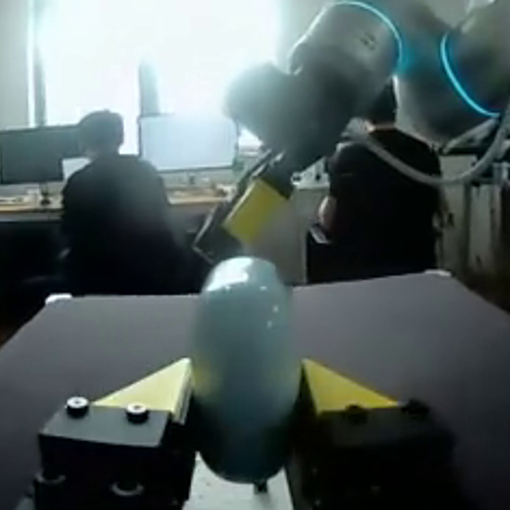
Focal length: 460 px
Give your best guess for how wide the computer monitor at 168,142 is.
31.5 centimetres
